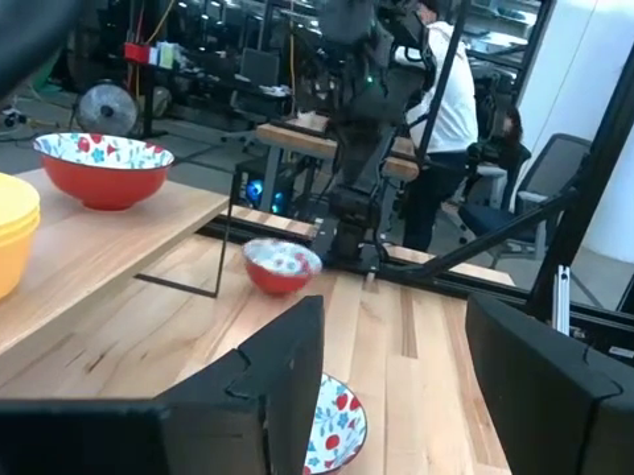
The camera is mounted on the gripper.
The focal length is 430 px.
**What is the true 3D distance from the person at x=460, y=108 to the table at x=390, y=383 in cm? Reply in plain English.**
Measured in 3D, the distance from the person at x=460, y=108 to the table at x=390, y=383 is 175.3 centimeters.

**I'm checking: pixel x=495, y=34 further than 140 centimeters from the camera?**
yep

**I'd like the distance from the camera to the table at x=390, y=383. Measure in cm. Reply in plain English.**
The depth of the table at x=390, y=383 is 50.0 centimeters.

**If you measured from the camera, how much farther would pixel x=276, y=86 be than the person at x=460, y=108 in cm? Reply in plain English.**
The depth of pixel x=276, y=86 exceeds that of the person at x=460, y=108 by 196.2 centimeters.

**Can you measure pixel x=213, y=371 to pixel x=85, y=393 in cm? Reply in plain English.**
The estimated distance from pixel x=85, y=393 to pixel x=213, y=371 is 41.6 centimeters.

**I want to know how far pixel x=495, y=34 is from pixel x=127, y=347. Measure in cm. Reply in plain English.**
distance from pixel x=495, y=34 to pixel x=127, y=347 is roughly 393.8 centimeters

